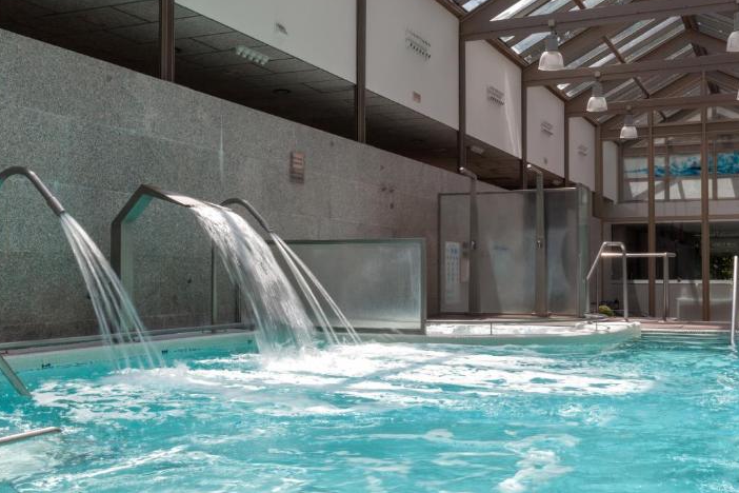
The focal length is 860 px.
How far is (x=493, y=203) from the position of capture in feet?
37.0

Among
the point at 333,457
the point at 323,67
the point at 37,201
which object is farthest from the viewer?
the point at 323,67

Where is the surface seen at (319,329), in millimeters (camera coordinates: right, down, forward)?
(-455, 755, 7805)

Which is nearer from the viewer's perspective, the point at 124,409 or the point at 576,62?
the point at 124,409

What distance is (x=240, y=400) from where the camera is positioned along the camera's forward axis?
4.47 m

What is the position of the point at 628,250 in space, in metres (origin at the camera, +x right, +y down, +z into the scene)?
(6.71, 0.10, 22.05)

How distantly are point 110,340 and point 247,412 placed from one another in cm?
198

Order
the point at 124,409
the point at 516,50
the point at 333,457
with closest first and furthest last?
the point at 333,457 → the point at 124,409 → the point at 516,50

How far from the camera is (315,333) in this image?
25.3 feet

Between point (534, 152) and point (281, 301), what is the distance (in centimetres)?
932

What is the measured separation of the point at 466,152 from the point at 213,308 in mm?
7844

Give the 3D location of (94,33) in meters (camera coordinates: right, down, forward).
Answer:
(-2.70, -2.09, 8.47)

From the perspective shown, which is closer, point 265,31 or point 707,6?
point 265,31

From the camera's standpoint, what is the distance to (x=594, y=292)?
45.8 ft

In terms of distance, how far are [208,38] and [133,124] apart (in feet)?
6.54

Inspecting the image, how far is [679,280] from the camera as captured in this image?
64.0 feet

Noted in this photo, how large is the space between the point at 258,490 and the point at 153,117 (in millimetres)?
4862

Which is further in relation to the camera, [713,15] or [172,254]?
[713,15]

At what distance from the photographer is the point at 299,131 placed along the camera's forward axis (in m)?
8.97

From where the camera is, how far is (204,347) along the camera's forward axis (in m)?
6.67

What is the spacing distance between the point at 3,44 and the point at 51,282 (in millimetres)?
1641

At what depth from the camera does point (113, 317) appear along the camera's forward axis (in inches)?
254

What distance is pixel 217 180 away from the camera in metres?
7.76
